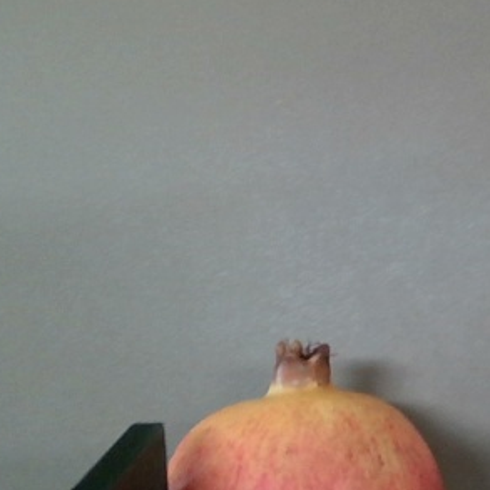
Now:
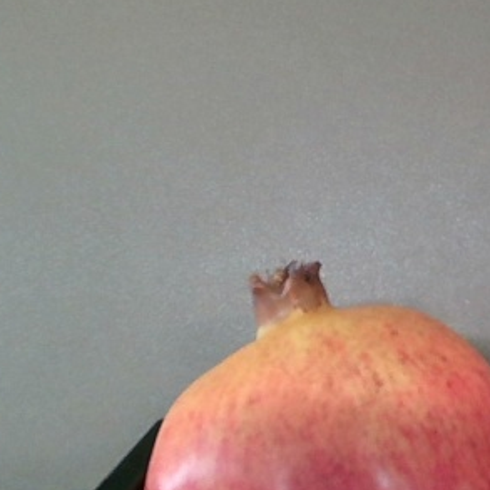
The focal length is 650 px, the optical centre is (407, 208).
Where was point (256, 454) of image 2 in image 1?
out of view
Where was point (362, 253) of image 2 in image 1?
[336, 319]
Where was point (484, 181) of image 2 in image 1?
[439, 259]
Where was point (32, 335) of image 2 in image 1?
[59, 385]
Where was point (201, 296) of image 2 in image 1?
[201, 354]
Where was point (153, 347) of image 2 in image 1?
[160, 397]
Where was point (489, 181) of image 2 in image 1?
[443, 259]
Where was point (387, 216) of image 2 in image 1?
[357, 288]
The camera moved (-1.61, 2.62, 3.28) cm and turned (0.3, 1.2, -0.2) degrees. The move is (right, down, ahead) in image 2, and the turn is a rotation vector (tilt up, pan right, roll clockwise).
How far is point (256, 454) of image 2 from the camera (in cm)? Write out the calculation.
In image 1: out of view, so can't triangulate
Estimated depth ~ 11.0 cm
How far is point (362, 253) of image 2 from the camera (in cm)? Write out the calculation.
In image 1: (336, 319)
Lens distortion: small
Without the rotation = (336, 319) rotated by (-0.3, -1.2, 0.2) degrees = (322, 323)
Disparity in y = 323 - 253 = 70 px
Pixels from centre = 323 - 208 = 115 px
Depth = (focal length * move down - pixels from centre * move ahead) / disparity = (650 * 2.62 - 115 * 3.28) / 70 = (1703 - 377.2) / 70 = 1325.8 / 70 = 18.9 cm
